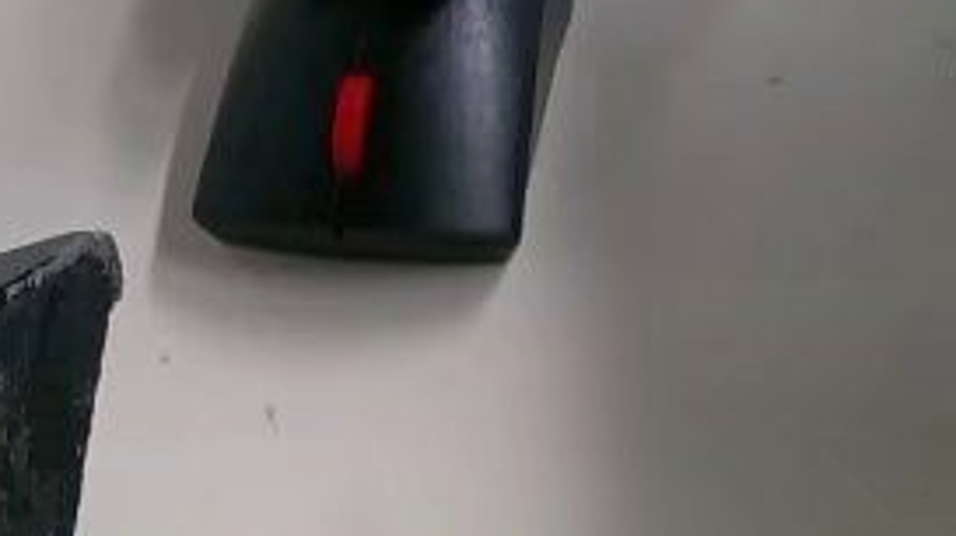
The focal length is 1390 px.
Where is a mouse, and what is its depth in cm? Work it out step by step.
Location: (379, 89)
Edge pixels: (238, 45), (539, 112)
Span in pixels = √((539 − 238)² + (112 − 45)²) = 308 px
Physical span ≈ 5.8 cm
Distance = focal length × physical span / span in pixels = 1390 × 5.8 / 308 = 26.2 cm
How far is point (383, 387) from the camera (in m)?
0.223
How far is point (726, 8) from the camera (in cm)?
28.9
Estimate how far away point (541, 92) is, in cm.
26.2
